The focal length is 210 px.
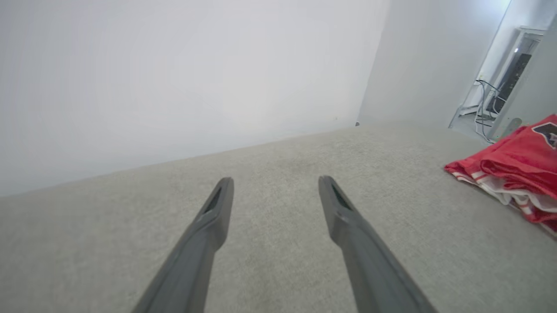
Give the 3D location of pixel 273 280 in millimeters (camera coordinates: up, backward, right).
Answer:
(-107, -172, -4)

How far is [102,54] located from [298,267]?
1.430ft

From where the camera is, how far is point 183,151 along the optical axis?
495 millimetres

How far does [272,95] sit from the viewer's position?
1.793 ft

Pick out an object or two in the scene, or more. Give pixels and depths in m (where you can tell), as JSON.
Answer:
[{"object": "white wall", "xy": [174, 78], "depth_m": 0.421}, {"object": "garment", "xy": [518, 171]}]

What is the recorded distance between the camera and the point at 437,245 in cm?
20.8

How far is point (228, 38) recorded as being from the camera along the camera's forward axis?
43.6 centimetres

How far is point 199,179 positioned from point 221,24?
312mm

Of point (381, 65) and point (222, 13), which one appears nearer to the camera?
point (222, 13)

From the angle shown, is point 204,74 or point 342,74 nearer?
point 204,74

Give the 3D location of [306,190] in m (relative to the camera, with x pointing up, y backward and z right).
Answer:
(-0.052, -0.267, 0.036)

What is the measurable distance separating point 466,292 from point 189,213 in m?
0.265

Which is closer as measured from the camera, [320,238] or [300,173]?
[320,238]

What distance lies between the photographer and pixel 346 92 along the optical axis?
0.675m

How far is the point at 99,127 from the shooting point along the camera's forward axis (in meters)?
0.393

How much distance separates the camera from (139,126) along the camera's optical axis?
428 mm

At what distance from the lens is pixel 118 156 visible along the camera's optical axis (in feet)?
1.418

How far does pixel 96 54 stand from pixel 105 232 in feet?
0.999
